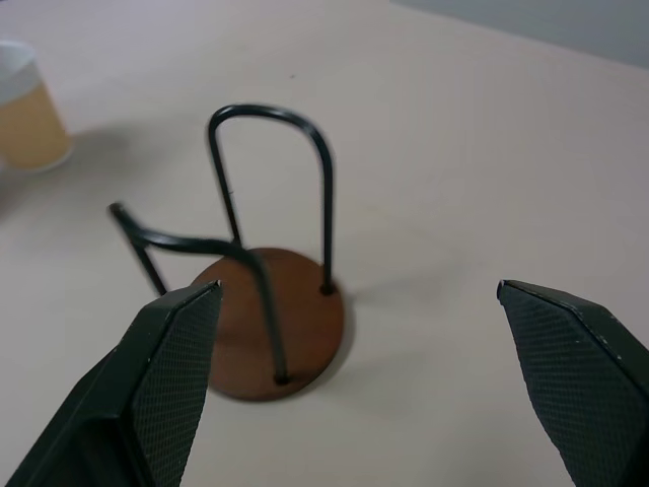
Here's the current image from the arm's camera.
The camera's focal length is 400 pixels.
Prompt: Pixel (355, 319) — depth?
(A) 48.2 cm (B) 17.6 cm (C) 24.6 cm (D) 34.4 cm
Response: (C) 24.6 cm

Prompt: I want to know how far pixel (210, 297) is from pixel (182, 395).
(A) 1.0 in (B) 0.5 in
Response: (A) 1.0 in

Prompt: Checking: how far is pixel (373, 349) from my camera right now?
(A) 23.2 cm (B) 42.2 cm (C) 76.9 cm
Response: (A) 23.2 cm

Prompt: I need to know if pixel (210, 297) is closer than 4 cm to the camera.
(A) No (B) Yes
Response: (A) No

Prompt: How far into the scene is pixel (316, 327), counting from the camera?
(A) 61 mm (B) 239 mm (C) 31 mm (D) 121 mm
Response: (B) 239 mm

